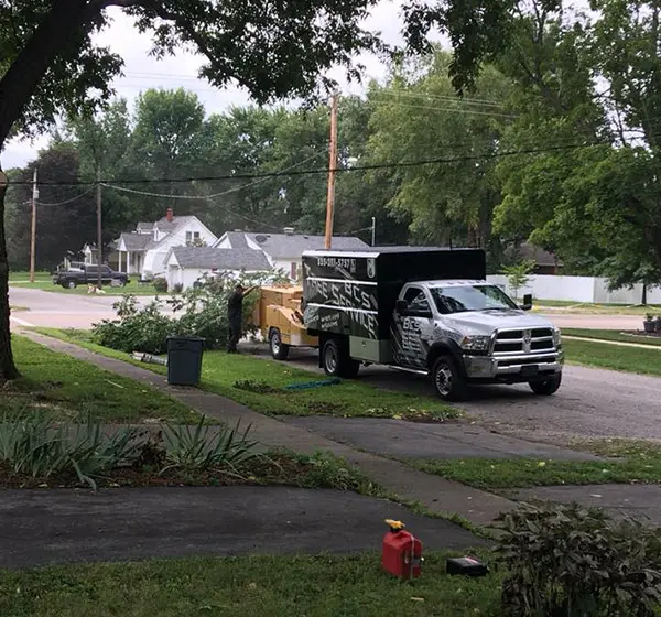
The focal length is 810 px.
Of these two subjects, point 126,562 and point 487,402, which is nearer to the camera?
point 126,562

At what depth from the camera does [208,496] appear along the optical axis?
22.3 ft

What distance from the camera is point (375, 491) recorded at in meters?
7.34

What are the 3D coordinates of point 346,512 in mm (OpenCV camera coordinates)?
(128, 1637, 6508)

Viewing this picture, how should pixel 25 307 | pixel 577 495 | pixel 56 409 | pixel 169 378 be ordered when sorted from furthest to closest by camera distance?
pixel 25 307
pixel 169 378
pixel 56 409
pixel 577 495

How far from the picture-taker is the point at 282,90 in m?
14.9

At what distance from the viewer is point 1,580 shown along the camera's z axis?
4.43 metres

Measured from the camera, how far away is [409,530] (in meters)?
6.03

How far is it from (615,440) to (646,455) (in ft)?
3.77

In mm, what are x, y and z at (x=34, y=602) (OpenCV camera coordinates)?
(-1509, 1498, 4145)

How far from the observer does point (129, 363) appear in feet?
58.9

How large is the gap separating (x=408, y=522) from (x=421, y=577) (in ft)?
4.85

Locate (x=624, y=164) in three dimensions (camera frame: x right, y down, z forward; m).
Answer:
(8.45, -4.14, 23.39)

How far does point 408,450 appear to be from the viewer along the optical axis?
9.74 metres

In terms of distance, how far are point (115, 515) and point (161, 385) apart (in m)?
8.54

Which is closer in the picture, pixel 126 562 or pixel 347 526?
pixel 126 562

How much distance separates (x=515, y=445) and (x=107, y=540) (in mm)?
6265

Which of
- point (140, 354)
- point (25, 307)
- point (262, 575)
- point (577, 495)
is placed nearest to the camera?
point (262, 575)

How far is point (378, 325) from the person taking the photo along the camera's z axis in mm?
16078

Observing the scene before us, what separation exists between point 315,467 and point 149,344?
15.3 metres

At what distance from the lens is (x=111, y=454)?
290 inches

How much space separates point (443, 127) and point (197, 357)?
104ft
